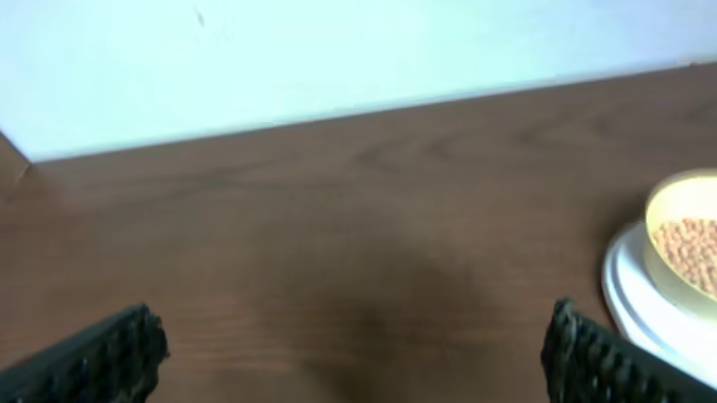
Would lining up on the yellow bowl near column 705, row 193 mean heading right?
yes

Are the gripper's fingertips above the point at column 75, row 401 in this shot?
yes

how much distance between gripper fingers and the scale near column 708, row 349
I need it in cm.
31.2 cm

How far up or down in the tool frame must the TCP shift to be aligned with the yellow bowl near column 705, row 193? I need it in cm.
6.9 cm down

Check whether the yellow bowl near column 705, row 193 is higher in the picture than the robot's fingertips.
yes

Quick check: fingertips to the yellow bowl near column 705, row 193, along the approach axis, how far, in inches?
8.2 in

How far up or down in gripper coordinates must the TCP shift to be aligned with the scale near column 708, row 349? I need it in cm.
14.9 cm down

